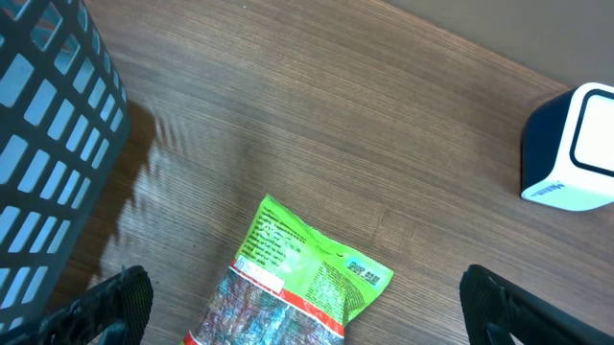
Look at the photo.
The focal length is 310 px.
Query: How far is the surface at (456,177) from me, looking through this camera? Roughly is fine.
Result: 0.37 m
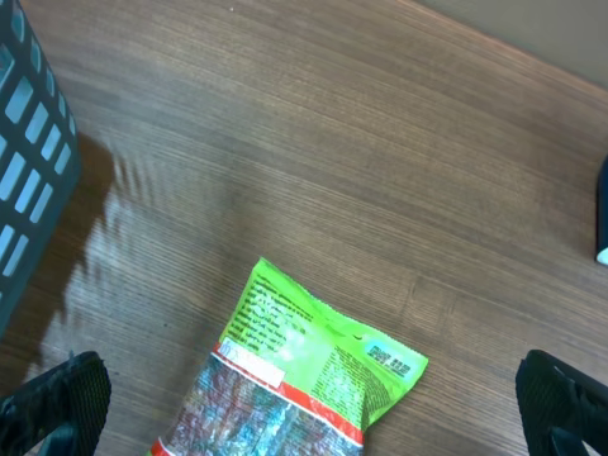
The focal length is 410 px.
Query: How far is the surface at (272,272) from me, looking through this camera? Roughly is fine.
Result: 0.30 m
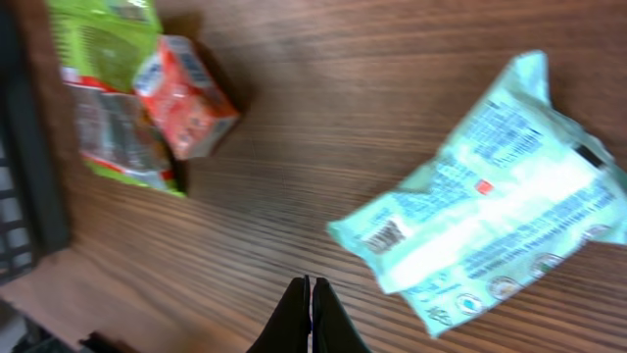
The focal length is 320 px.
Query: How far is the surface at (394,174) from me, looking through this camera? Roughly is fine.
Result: 0.18 m
